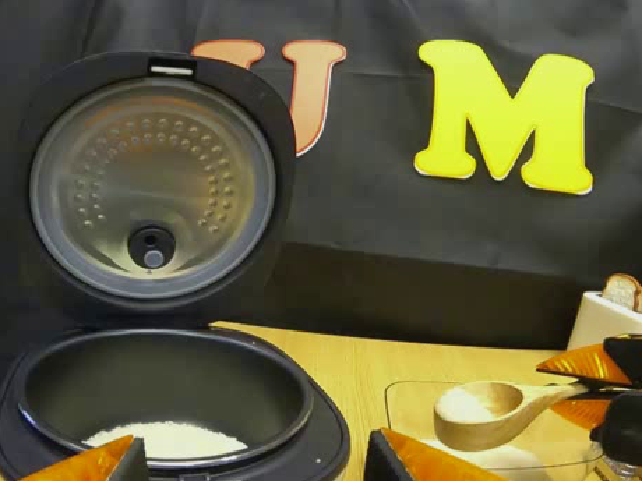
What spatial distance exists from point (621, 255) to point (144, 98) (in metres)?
0.782

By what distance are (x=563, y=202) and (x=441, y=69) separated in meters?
0.322

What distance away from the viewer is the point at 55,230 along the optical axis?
270 millimetres

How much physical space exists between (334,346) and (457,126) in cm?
45.9

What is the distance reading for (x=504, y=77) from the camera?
656 mm

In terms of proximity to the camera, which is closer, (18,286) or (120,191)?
(120,191)

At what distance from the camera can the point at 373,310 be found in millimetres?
764

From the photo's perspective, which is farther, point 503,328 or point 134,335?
point 503,328

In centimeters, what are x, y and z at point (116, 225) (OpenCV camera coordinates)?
(-14.7, -1.4, 29.6)

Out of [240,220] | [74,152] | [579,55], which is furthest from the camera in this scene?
[579,55]

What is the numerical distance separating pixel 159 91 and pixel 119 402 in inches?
9.69

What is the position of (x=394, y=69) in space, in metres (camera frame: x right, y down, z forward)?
(0.134, -0.334, 0.706)

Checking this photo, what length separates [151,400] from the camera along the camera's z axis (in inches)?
11.31

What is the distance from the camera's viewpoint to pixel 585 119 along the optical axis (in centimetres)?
63.0

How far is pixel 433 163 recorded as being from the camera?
710 mm

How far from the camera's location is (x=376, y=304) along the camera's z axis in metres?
0.761

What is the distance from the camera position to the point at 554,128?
0.647m

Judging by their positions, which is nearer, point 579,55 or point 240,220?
point 240,220

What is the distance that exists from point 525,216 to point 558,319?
0.746ft

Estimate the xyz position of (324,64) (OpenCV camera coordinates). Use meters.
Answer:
(0.014, -0.356, 0.736)

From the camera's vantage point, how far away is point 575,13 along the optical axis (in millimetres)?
610

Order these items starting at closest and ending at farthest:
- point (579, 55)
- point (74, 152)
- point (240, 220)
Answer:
point (74, 152)
point (240, 220)
point (579, 55)

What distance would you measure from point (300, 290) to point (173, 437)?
50.8 cm
